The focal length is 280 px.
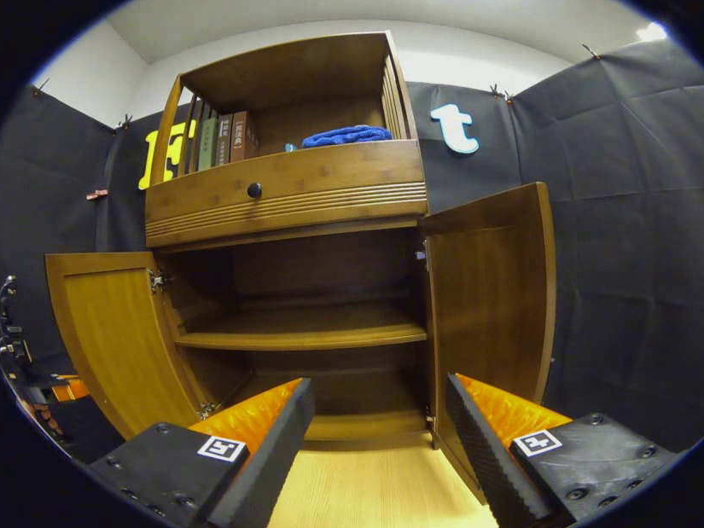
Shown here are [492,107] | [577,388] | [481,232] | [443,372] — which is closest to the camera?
[481,232]

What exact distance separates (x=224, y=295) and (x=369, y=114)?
783mm

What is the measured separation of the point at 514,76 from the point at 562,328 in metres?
1.53

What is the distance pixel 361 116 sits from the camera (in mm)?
766

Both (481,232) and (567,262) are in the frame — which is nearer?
(481,232)

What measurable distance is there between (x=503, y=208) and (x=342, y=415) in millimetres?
636

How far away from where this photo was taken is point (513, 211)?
19.2 cm

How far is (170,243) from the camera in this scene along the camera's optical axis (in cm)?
44.1

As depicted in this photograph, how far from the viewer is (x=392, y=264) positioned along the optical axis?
79.3cm

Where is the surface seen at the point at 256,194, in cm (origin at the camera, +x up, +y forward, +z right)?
(12.4, 40.7, -15.5)

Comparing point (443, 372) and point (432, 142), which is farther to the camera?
point (432, 142)

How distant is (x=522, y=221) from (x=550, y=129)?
107.4 cm

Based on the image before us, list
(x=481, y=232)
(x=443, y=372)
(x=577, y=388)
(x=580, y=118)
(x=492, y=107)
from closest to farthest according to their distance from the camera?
(x=481, y=232) → (x=443, y=372) → (x=580, y=118) → (x=577, y=388) → (x=492, y=107)

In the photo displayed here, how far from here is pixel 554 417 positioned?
6.9 centimetres

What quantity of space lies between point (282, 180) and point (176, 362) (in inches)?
18.91

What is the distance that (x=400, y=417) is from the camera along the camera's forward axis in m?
0.55

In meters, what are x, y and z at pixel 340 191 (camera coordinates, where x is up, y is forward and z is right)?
(0.129, 0.414, -0.020)

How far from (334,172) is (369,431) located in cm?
60.7

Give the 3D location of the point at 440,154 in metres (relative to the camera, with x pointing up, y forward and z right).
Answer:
(0.490, 0.956, 0.344)

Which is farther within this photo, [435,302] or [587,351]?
[587,351]

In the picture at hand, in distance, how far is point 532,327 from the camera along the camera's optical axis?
181 mm

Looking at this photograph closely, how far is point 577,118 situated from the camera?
61.4 centimetres

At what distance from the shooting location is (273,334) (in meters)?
0.53
